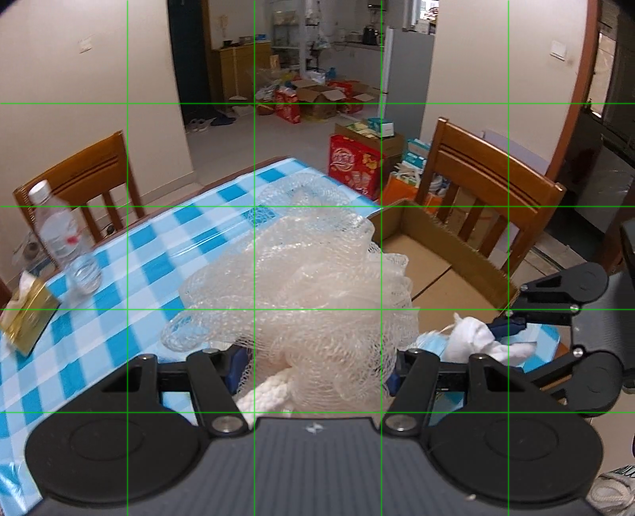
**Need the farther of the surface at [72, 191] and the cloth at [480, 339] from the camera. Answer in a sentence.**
The surface at [72, 191] is deeper.

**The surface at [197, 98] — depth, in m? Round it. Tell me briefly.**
Close to 3.3 meters.

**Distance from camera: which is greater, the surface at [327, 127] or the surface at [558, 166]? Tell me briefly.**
Probably the surface at [327, 127].

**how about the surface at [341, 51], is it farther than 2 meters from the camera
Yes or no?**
yes

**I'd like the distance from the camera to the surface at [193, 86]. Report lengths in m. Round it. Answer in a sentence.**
The surface at [193, 86] sits about 3.1 meters away.

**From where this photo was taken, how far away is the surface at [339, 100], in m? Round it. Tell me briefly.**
3.0 meters from the camera.

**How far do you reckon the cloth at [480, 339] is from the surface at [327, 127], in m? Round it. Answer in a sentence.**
It's about 3.1 meters.

